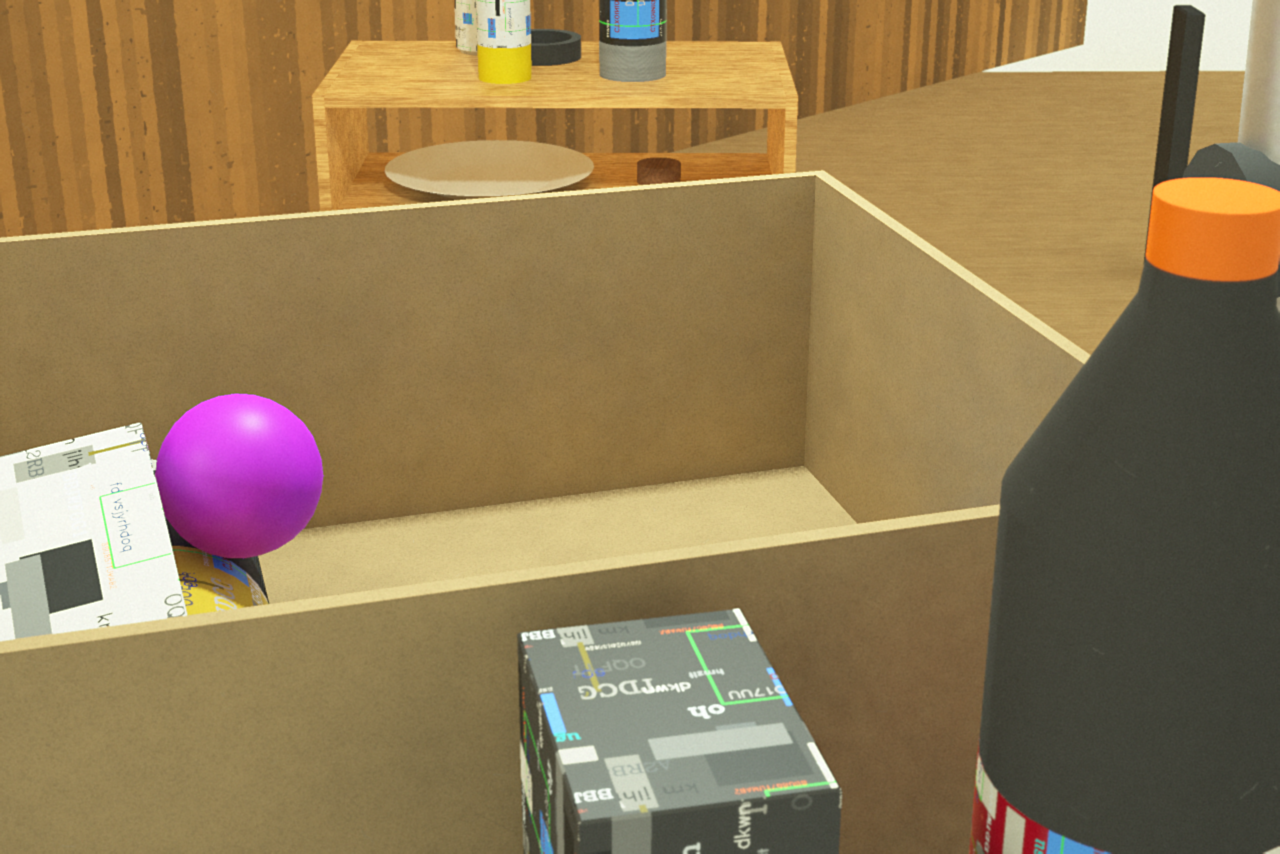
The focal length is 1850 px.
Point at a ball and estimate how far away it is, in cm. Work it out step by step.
Location: (239, 476)
Opposite edges: (159, 494), (319, 457)
Span in pixels = sqrt((319 - 159)^2 + (494 - 457)^2) = 164 px
Physical span: about 6.4 cm
Depth = focal length * physical span / span in pixels = 1850 * 6.4 / 164 = 72.2 cm
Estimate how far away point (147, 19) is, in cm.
342.5
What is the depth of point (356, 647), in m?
0.545
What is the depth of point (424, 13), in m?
3.875
